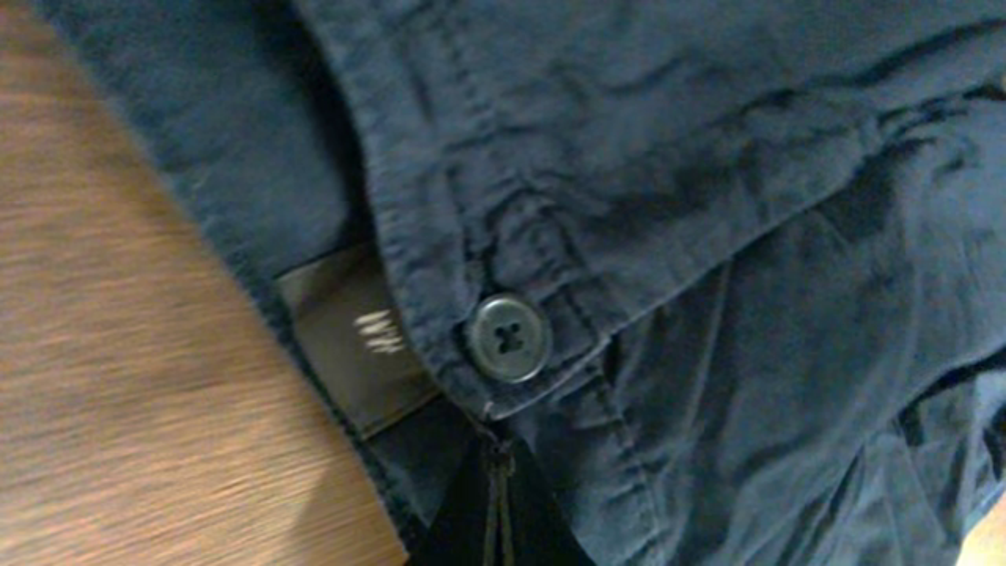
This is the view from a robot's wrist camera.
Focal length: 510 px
(1) How much does the label located at (x=354, y=340) measure along its longest side? (Unit: millimeters) Leave out the unit.
Solution: 37
(2) Check whether the label located at (x=354, y=340) measures more than 40 mm from side to side. True or false?
Solution: False
